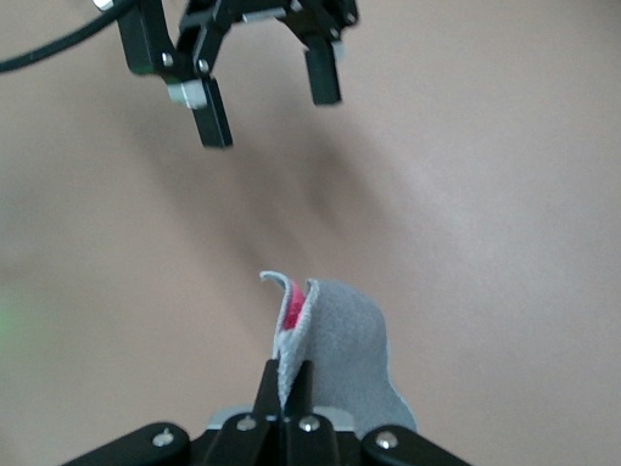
Prompt: What's the z-distance of the towel from the camera? Round it. It may not be in the frame, in which case answer N/A.
Response: 18 cm

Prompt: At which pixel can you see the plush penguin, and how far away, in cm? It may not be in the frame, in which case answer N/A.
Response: N/A

Prompt: The spot at pixel (525, 102) — depth? Round it.
Response: 51 cm

